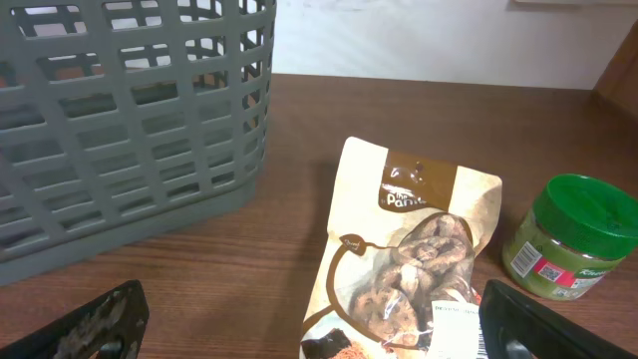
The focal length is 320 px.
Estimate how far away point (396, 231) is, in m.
0.28
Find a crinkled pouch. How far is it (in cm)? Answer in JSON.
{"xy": [415, 209], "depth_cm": 29.6}
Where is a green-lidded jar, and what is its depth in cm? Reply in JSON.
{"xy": [574, 239], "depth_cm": 22.3}
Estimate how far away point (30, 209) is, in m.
0.21
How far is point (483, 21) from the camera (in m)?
0.54
